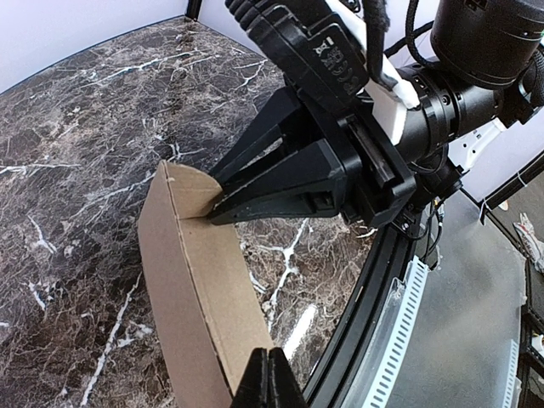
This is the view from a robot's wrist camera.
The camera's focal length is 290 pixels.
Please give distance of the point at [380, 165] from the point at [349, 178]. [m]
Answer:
0.017 metres
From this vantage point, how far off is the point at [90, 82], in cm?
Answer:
45.0 centimetres
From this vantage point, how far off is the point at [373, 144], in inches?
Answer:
5.2 inches
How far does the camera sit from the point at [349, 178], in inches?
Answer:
5.4 inches
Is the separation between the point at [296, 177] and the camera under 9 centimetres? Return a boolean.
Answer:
False
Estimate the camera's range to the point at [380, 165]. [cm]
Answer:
12.9 centimetres
